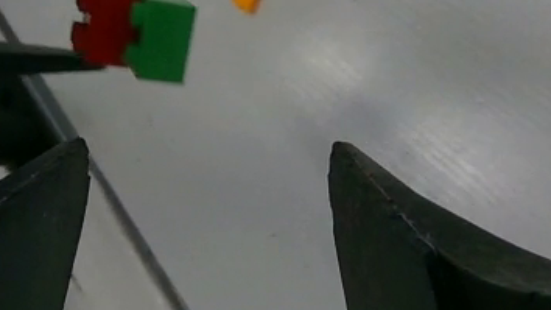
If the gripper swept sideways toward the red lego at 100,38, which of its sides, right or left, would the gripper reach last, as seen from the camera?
left

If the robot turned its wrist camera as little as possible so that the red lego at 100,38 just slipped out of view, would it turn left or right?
right

